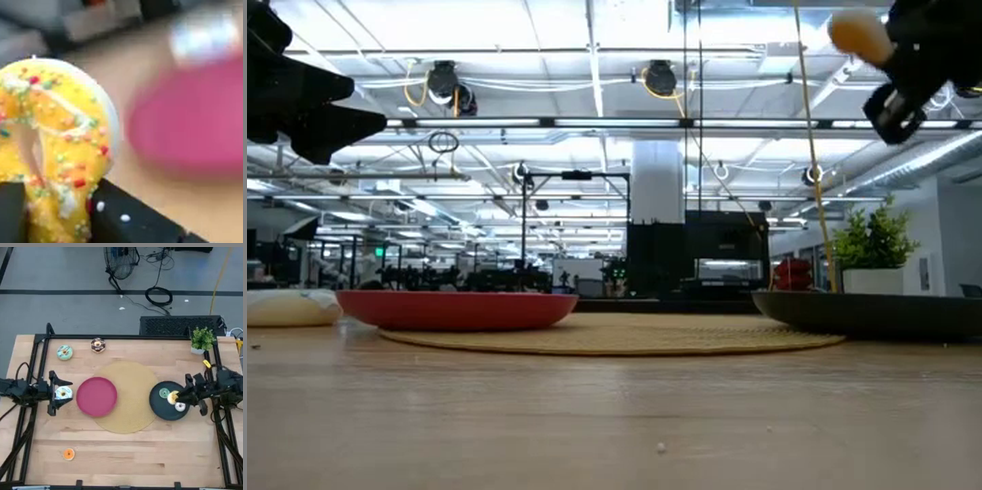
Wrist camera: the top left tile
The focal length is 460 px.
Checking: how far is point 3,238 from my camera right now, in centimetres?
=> Looks like 6.9 centimetres.
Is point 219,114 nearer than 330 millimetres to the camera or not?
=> no
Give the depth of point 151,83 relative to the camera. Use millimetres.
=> I'd say 512 millimetres.
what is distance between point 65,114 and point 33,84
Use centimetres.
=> roughly 1.1 centimetres
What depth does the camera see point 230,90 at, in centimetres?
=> Maybe 49.3 centimetres.
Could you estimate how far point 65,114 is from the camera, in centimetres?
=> Roughly 10.1 centimetres from the viewpoint.
